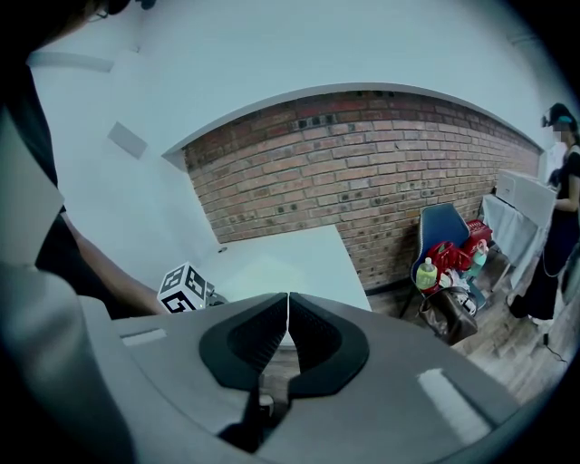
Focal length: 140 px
**Question:** 400 millimetres — is the point at (178, 249) closer than that to the camera?
**Answer:** No.

**Question:** which of the point at (256, 138) and the point at (275, 208) does the camera see from farther away
Reply in plain English.
**Answer:** My answer is the point at (275, 208).

**Question:** Please report the distance between the lens and the point at (377, 286). Reply in plain English.
**Answer:** Somewhere near 1008 millimetres.

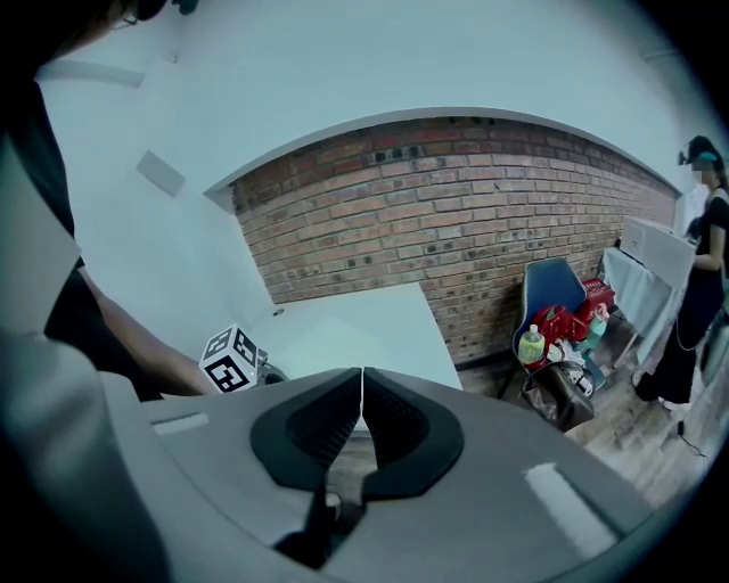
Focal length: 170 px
**Question:** 500 millimetres — is the point at (374, 284) closer than that to the camera?
**Answer:** No.

**Question:** which of the point at (463, 311) and the point at (285, 213) does the camera see from farther away
Reply in plain English.
**Answer:** My answer is the point at (463, 311).

**Question:** Please report the distance between the lens and the point at (252, 236). Reply in plain English.
**Answer:** Somewhere near 746 millimetres.

